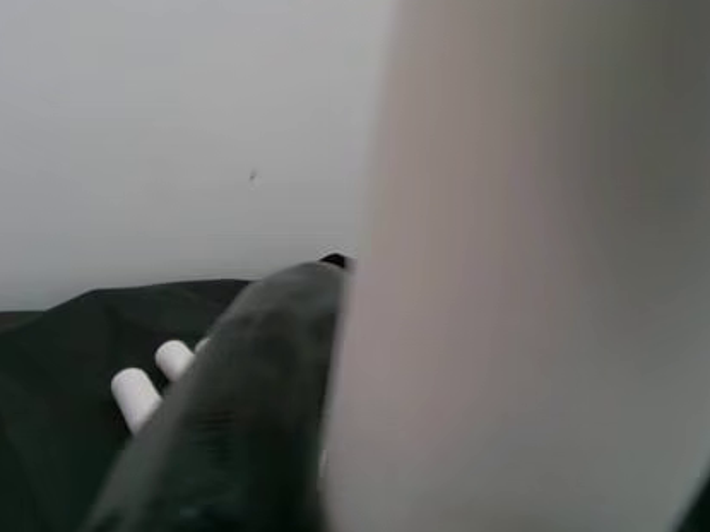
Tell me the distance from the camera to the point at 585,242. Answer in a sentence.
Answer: Its depth is about 5.5 centimetres.
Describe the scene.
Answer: A large, blurry, pale pinkish-grey object fills most of the right side of the view, very close to the camera. To its left is a dark, rounded, blurry shape, with white rounded-ended pieces showing beside it against black material. Behind everything is a plain light grey surface with a small dark mark on it.
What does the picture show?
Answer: A blurry pale object close to the camera, next to a dark rounded shape and some white rounded-ended pieces on black material, with a plain light grey background.
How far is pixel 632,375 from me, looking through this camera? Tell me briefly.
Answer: Roughly 6.0 centimetres from the viewpoint.
